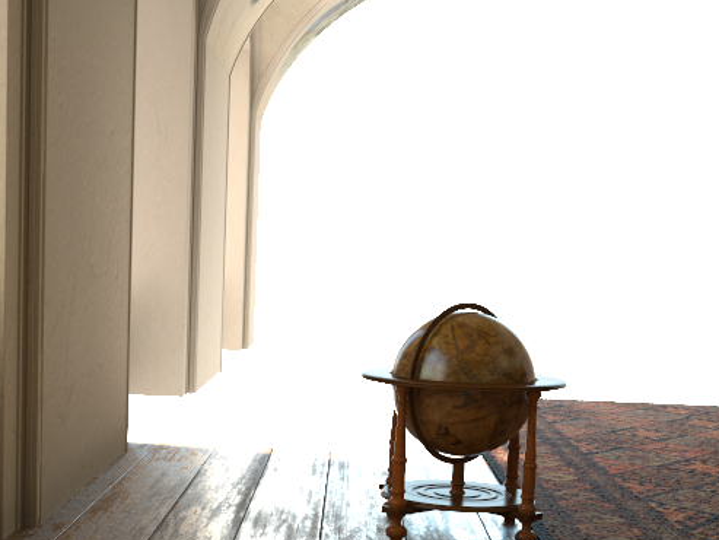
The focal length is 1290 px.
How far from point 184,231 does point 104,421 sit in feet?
18.2

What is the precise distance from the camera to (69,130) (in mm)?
8397

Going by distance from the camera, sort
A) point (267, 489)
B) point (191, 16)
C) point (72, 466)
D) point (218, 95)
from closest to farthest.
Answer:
point (72, 466) < point (267, 489) < point (191, 16) < point (218, 95)

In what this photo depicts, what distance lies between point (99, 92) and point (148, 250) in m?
5.87

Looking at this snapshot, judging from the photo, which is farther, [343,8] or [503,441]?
[343,8]

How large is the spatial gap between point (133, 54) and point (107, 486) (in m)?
3.67

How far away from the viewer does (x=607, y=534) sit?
8037 millimetres

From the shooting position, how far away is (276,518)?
8.21 metres

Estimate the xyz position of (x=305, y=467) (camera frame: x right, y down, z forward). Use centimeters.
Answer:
(-43, 159, 1031)

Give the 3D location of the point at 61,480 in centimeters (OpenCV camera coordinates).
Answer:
(-196, 138, 837)

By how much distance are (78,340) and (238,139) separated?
569 inches

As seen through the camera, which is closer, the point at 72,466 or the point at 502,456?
the point at 72,466

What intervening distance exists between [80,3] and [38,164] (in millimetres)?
1517

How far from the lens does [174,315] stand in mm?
15116

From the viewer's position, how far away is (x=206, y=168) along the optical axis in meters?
16.1

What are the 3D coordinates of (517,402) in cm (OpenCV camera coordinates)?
(95, 80, 779)

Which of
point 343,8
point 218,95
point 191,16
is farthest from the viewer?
point 343,8

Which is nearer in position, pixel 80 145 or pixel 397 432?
pixel 397 432

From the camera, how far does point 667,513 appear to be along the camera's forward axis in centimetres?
891

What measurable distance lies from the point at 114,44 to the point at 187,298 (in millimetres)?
5810

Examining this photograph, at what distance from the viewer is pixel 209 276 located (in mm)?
16809

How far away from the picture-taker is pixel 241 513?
8.35 m

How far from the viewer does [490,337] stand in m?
7.82
